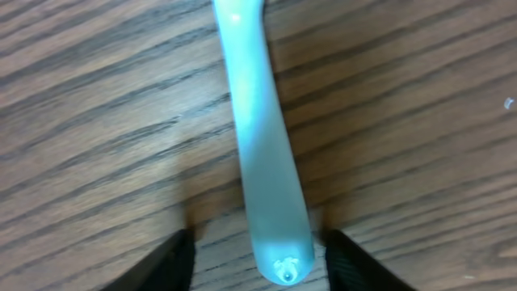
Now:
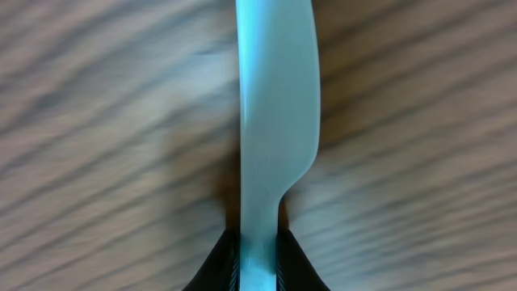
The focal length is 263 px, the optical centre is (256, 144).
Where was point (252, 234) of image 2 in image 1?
moved
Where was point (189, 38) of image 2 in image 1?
[95, 94]
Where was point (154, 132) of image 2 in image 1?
[66, 168]
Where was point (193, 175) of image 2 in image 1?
[101, 207]
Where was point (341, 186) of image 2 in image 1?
[231, 225]
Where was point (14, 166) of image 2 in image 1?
out of view
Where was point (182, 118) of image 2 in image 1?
[90, 158]
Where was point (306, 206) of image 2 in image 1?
[202, 242]
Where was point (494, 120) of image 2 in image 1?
[355, 176]
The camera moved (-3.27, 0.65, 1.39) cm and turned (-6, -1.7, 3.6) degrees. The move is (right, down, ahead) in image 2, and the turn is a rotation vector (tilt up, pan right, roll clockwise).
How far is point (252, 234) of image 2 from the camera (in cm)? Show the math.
Match in image 1: it moved, so can't triangulate
Depth ≈ 8.8 cm
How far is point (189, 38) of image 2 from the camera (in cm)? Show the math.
Match in image 1: (95, 94)
Lens distortion: small
Without the rotation = (95, 94) rotated by (6, 1.7, -3.6) degrees = (98, 76)
Parallax in x = 98 - 189 = -91 px
Pixels from centre = 98 - 256 = -158 px
Depth = (focal length · move right - pixels from centre · move ahead) / parallax = (263 · (-3.27) - (-158) · 1.39) / (-91) = (-860.01 - (-219.62)) / (-91) = -640.39 / (-91) = 7.0 cm
